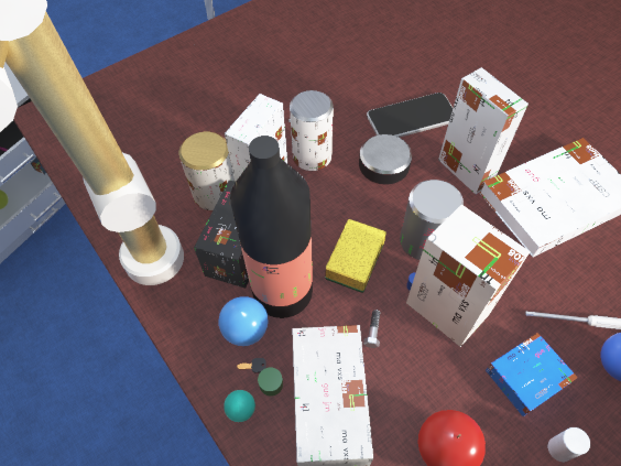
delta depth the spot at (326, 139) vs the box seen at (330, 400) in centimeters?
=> 22.4 cm.
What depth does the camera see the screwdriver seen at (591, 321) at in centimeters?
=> 74.5 cm.
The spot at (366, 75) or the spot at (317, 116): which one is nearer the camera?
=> The spot at (317, 116).
